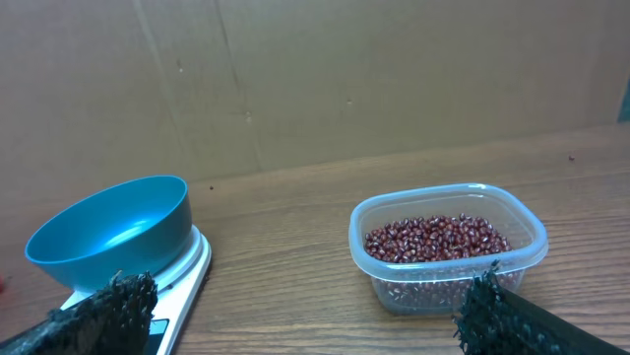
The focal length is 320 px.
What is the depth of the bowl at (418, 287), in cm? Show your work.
Actual size ≈ 15.2 cm
Edge pixels: (354, 260), (546, 235)
Size in the image = sqrt((546 - 354)^2 + (260 - 235)^2) = 194 px
Distance = focal length * actual size / size in the image = 320 * 15.2 / 194 = 25.1 cm
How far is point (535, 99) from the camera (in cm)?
55.8
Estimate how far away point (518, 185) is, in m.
0.443
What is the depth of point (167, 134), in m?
0.627
